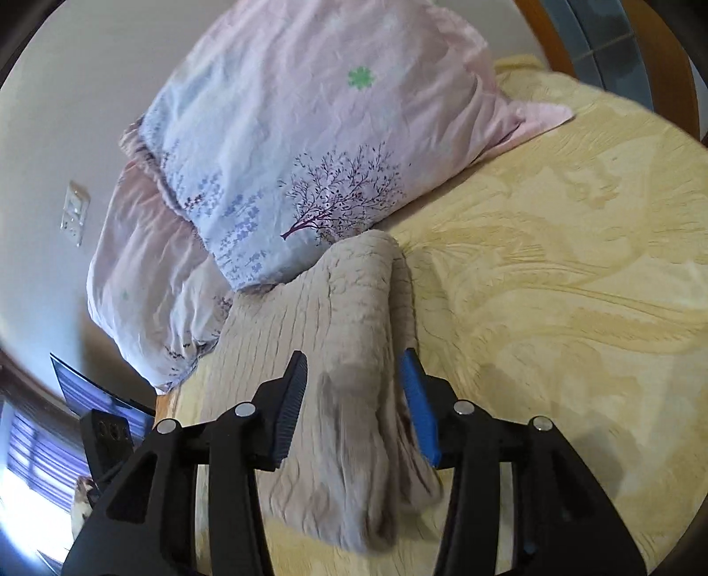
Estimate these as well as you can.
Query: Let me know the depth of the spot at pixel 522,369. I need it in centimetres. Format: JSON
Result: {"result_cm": 12.3}
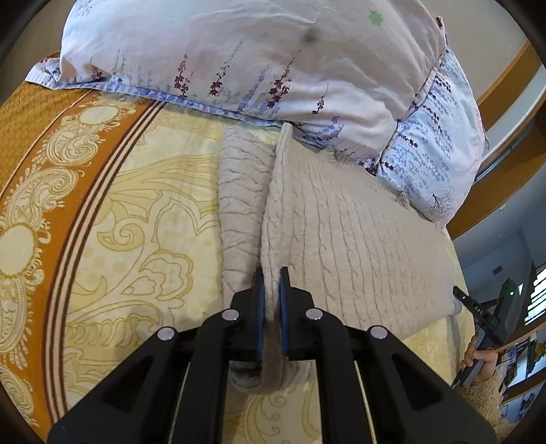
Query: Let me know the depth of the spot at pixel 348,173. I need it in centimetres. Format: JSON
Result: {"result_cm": 28.7}
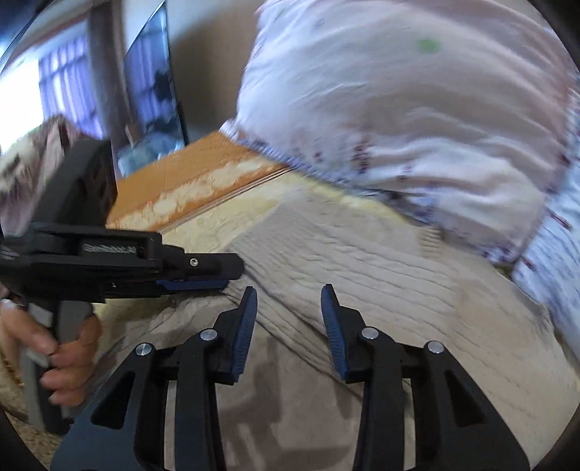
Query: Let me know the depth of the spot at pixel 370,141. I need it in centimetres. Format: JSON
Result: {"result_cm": 23.0}
